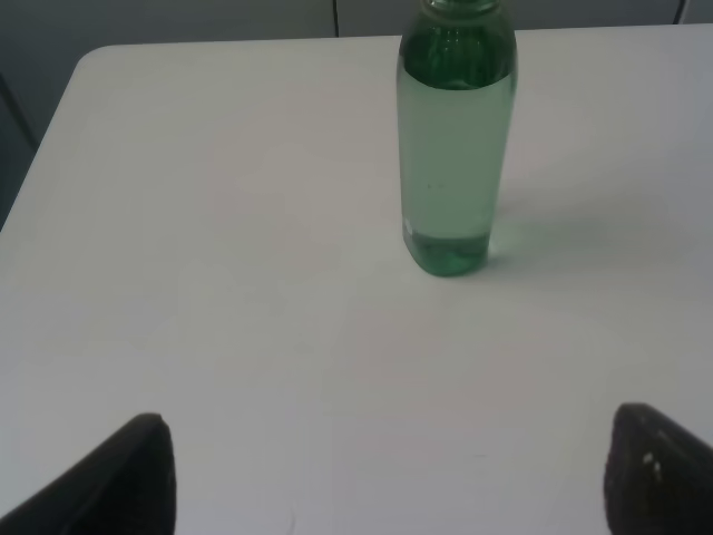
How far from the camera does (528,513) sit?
35.8cm

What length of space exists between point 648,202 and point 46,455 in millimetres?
431

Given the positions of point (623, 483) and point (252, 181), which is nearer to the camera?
point (623, 483)

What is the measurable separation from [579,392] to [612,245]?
0.121 m

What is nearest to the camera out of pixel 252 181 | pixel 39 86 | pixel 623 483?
pixel 623 483

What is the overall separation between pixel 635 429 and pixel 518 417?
302mm

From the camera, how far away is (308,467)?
1.243 feet

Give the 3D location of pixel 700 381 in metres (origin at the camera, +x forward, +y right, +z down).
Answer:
(0.404, 0.203, 0.070)

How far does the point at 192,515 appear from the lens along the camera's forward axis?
36.4 centimetres

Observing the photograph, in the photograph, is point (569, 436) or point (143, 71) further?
point (143, 71)

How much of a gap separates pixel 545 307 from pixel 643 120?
211 millimetres

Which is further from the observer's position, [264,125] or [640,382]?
[264,125]

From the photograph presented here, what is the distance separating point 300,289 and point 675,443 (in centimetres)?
37.3

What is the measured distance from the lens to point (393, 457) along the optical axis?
0.381 m

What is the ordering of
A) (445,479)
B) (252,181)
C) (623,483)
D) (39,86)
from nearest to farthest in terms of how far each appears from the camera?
(623,483), (445,479), (252,181), (39,86)

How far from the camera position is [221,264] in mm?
474

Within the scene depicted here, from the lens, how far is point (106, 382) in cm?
41.8

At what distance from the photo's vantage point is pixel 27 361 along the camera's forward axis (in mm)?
430

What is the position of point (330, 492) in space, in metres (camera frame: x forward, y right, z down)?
(0.370, -0.013, 0.124)

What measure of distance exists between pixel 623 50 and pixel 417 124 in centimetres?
33.6

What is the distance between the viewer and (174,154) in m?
0.548

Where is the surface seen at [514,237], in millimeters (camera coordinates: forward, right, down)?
(478, 112, -18)

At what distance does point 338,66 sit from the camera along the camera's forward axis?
61.5 cm
